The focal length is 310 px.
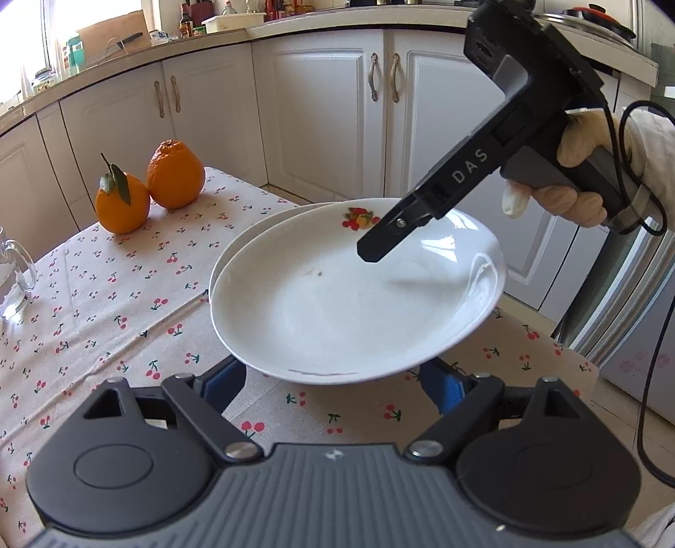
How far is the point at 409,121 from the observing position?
752 mm

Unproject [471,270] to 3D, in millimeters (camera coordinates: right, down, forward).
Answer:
(78, -7, 167)

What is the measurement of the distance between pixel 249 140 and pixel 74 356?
120.9cm

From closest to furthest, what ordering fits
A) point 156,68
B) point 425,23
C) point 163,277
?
point 163,277, point 425,23, point 156,68

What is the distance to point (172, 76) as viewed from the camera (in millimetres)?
807

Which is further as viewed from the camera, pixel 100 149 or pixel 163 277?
pixel 100 149

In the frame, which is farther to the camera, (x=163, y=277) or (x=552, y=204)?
(x=163, y=277)

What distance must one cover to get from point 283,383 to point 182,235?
0.230 meters

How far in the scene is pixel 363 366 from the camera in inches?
5.70

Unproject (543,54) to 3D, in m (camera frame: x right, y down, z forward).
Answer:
(0.109, -0.119, 0.102)

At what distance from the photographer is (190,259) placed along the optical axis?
0.294 meters

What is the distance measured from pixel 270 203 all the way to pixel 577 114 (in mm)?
330

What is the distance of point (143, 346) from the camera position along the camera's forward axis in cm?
21.5

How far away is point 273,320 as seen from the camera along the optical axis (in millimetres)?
170

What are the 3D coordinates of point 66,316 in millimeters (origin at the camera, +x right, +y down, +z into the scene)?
(-278, 34, 237)

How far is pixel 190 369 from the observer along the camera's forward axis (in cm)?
20.1

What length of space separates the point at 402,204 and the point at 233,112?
1.193 m

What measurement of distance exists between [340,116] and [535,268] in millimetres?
733

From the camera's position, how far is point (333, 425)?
17.2 centimetres

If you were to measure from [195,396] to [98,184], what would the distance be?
1.113 meters

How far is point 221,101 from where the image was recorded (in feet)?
3.288

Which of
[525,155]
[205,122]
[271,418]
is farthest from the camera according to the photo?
[205,122]

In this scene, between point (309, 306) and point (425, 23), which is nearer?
point (309, 306)
